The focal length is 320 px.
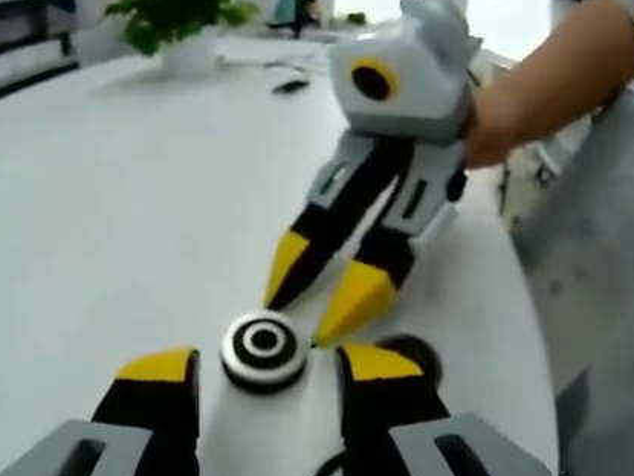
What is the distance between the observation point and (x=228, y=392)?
0.142 metres

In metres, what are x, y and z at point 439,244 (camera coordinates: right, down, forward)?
(0.101, 0.008, 0.256)

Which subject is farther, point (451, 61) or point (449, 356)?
point (449, 356)

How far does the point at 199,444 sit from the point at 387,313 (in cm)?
13.0

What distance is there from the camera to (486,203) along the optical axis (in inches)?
12.61

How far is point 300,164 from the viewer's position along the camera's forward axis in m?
0.340

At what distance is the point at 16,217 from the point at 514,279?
0.441m

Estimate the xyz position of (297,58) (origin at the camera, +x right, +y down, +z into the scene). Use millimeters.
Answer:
(-49, -578, 937)

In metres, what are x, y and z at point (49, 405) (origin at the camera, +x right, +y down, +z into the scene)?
(-0.128, 0.092, 0.106)

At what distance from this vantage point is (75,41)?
0.839 m

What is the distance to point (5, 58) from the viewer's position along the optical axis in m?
1.112

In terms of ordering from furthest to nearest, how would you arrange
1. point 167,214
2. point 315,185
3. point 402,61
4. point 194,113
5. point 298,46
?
point 298,46 > point 194,113 > point 167,214 > point 315,185 > point 402,61

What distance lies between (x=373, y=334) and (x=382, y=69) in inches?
5.69

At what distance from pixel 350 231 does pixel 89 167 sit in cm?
29.3

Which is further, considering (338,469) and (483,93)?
(483,93)

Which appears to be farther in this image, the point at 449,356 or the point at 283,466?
the point at 449,356

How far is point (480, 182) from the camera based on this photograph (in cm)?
36.1

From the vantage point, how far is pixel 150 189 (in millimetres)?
269

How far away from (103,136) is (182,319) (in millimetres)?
337

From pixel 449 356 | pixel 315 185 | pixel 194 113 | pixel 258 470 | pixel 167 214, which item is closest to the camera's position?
pixel 258 470

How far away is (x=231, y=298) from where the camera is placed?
0.190m

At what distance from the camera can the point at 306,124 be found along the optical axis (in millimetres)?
443

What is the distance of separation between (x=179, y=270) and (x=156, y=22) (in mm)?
633
